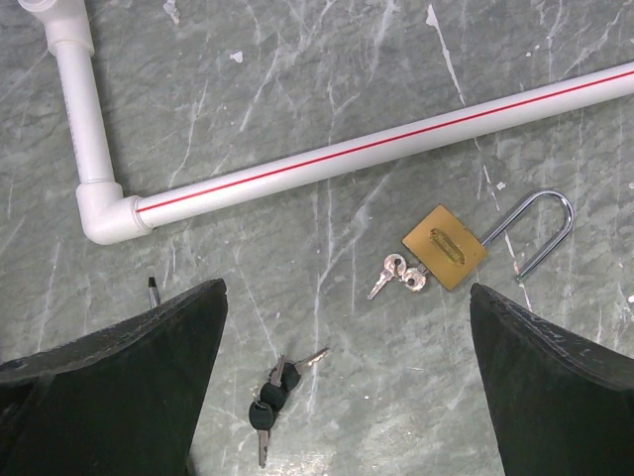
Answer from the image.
Operator: Am I, at my fingertips, closer than 10 inches to the key at (392, 263)?
Robot: yes
Operator: Would moving the gripper 3 inches in its pointing direction leave it still before the brass padlock at (445, 247)?
Robot: yes
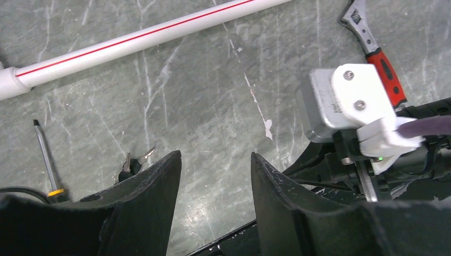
Operator: Am I, at my fingertips, closer than 9 inches to the red-handled adjustable wrench at (352, 18)?
Robot: no
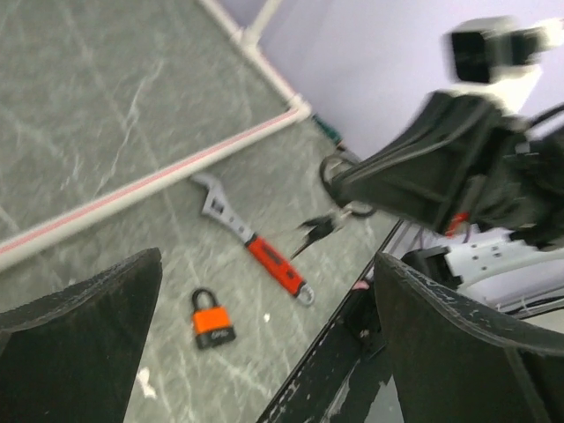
Operator: Am I, at my fingertips, closer than 30 inches to the padlock at (213, 332)?
Robot: yes
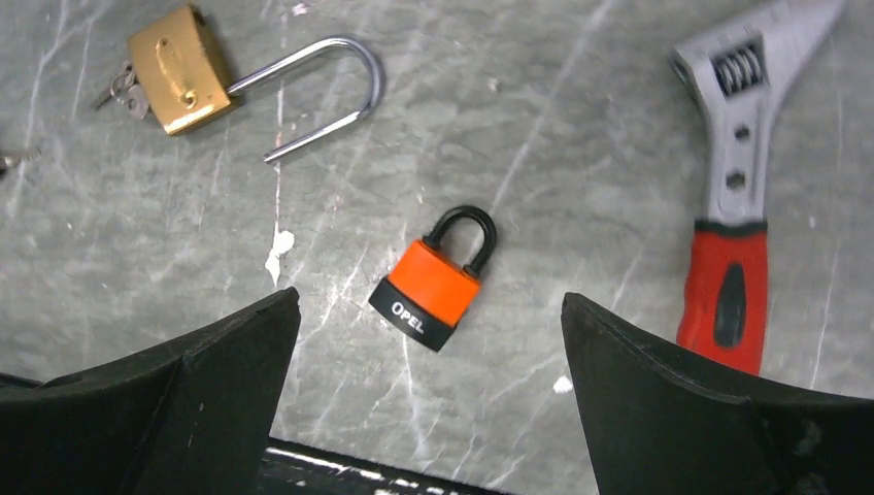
Operator: Am I, at my fingertips, closer than 2 inches to the padlock at (423, 296)?
Robot: no
